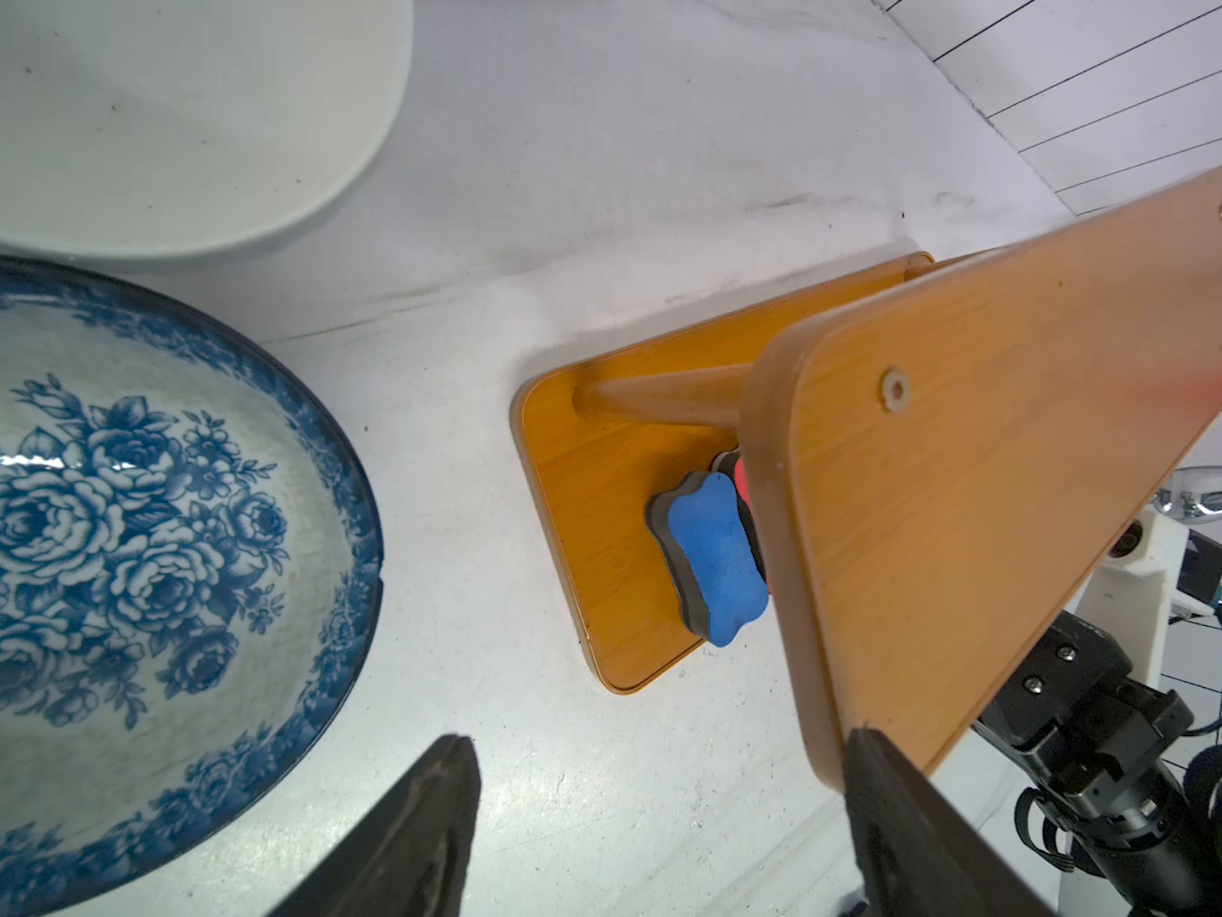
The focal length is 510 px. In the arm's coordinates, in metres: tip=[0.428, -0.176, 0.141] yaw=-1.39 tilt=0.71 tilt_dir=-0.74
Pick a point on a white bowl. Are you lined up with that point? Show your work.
White bowl: pixel (139, 128)
Going straight down, the gripper lands at: (463, 586)
Error right in the picture: about -0.083 m
Error up in the picture: about 0.133 m
Picture right, in the arm's axes = (cos(yaw), sin(yaw)) = (cos(-1.39), sin(-1.39)) = (0.180, -0.984)
Picture up, in the arm's axes = (-sin(yaw), cos(yaw)) = (0.984, 0.180)
Move = error right * picture right + error up * picture up = -0.083 * (0.180, -0.984) + 0.133 * (0.984, 0.180) = (0.116, 0.106) m
Goal = tip + move = (0.428, -0.176) + (0.116, 0.106) = (0.544, -0.070) m
Length of the move = sqrt(0.116^2 + 0.106^2) = 0.157 m
Lined up (within 0.02 m)? 0.157 >= 0.02, so no
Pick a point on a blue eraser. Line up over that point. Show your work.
Blue eraser: pixel (693, 520)
Going straight down, the gripper lands at: (463, 586)
Error right in the picture: about 0.087 m
Error up in the picture: about 0.020 m
Picture right, in the arm's axes = (cos(yaw), sin(yaw)) = (cos(-1.39), sin(-1.39)) = (0.180, -0.984)
Picture up, in the arm's axes = (-sin(yaw), cos(yaw)) = (0.984, 0.180)
Move = error right * picture right + error up * picture up = 0.087 * (0.180, -0.984) + 0.020 * (0.984, 0.180) = (0.035, -0.082) m
Goal = tip + move = (0.428, -0.176) + (0.035, -0.082) = (0.463, -0.258) m
Length of the move = sqrt(0.035^2 + (-0.082)^2) = 0.089 m
Lined up before the move (within 0.02 m)? 0.089 >= 0.02, so no
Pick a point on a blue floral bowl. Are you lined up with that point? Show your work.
Blue floral bowl: pixel (134, 529)
Going straight down, the gripper lands at: (463, 586)
Error right in the picture: about -0.088 m
Error up in the picture: about 0.031 m
Picture right, in the arm's axes = (cos(yaw), sin(yaw)) = (cos(-1.39), sin(-1.39)) = (0.180, -0.984)
Picture up, in the arm's axes = (-sin(yaw), cos(yaw)) = (0.984, 0.180)
Move = error right * picture right + error up * picture up = -0.088 * (0.180, -0.984) + 0.031 * (0.984, 0.180) = (0.015, 0.092) m
Goal = tip + move = (0.428, -0.176) + (0.015, 0.092) = (0.443, -0.084) m
Length of the move = sqrt(0.015^2 + 0.092^2) = 0.093 m
Lined up (within 0.02 m)? 0.093 >= 0.02, so no
